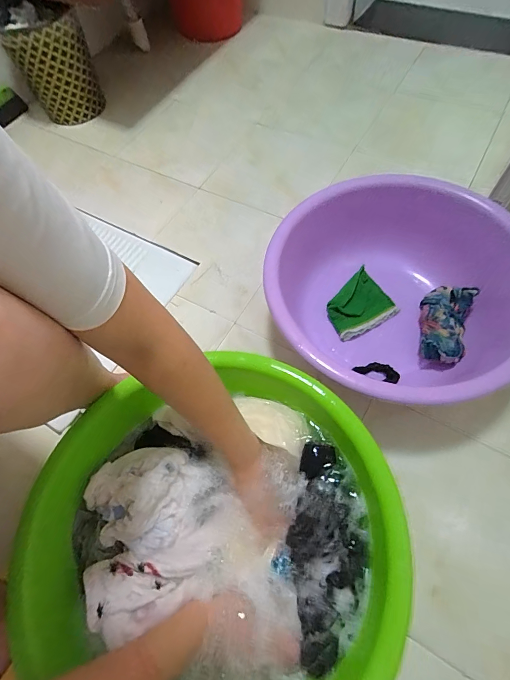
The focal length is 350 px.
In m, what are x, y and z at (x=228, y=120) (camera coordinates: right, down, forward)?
(-0.079, -0.658, 1.043)

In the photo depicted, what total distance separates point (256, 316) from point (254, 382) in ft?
0.717

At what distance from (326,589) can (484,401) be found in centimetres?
40.1

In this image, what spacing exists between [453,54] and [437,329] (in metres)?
1.008

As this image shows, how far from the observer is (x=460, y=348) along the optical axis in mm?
593

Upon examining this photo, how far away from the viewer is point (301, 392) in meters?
0.480

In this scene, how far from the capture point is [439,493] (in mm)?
539

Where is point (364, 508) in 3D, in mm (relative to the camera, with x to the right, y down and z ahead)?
(138, 213, 439)

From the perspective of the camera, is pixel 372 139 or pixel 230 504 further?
pixel 372 139

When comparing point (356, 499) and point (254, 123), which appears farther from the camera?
point (254, 123)

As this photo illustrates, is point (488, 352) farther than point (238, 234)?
No

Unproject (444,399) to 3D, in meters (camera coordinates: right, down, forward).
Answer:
(0.244, 0.077, 0.448)

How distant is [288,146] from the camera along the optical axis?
3.205ft

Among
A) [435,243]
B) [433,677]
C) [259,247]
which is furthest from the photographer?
[259,247]

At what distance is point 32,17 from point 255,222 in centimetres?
75.6

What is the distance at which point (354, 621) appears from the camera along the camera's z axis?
38.7 centimetres

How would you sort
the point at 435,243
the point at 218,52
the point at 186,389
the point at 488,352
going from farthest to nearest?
the point at 218,52
the point at 435,243
the point at 488,352
the point at 186,389

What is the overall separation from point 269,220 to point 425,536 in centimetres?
68.8

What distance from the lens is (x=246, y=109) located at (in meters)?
1.040

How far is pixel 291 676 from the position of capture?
0.382m

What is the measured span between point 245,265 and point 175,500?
0.479 metres

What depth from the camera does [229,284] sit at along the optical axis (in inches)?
29.08

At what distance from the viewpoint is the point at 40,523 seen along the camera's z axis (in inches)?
16.33
